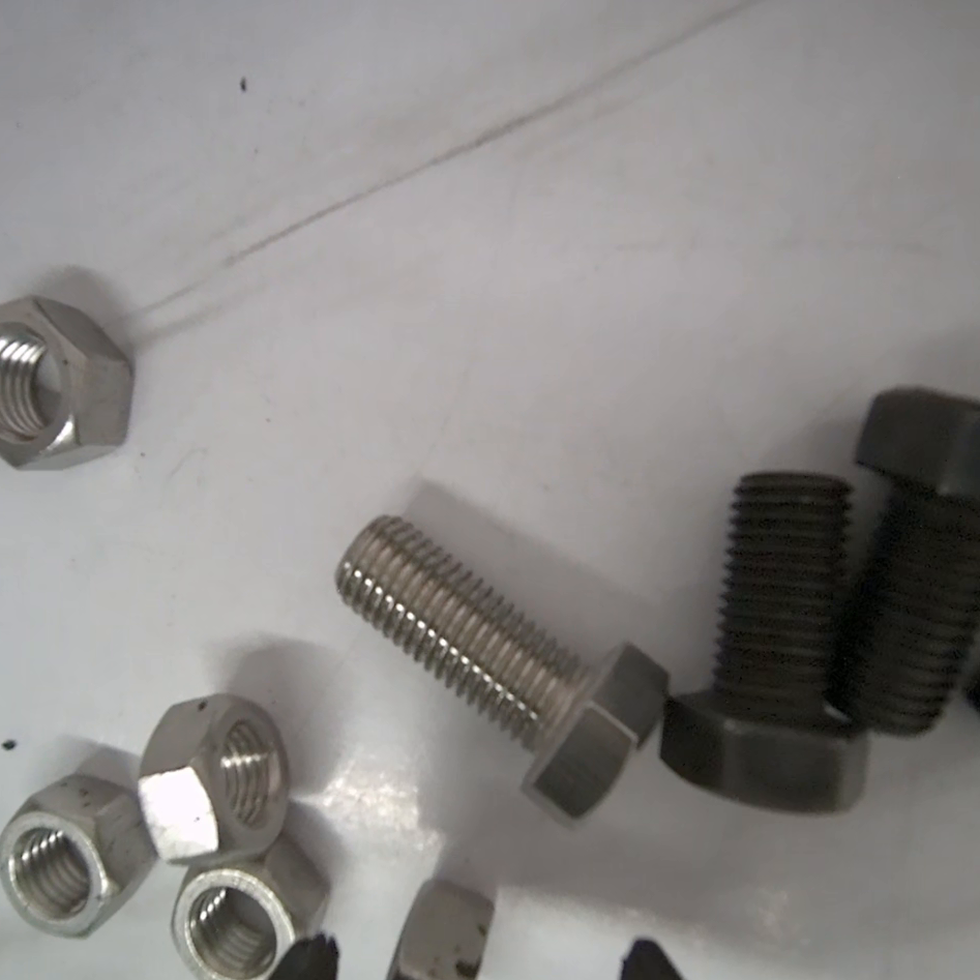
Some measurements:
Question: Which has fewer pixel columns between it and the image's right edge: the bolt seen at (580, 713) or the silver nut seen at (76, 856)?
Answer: the bolt

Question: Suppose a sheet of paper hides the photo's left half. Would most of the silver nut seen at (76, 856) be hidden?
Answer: yes

